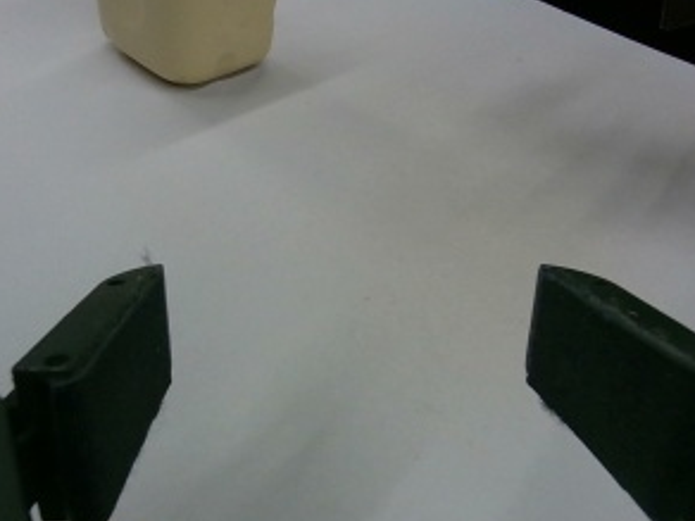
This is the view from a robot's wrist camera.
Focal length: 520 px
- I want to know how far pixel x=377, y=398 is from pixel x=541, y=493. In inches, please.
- 2.3 in
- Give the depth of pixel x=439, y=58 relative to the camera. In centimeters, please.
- 39.1 cm
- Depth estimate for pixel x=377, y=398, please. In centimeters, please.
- 17.9 cm
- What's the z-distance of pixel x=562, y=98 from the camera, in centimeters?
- 38.6 cm
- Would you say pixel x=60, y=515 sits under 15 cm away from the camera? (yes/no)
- yes
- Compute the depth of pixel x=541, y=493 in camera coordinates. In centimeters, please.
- 17.0 cm
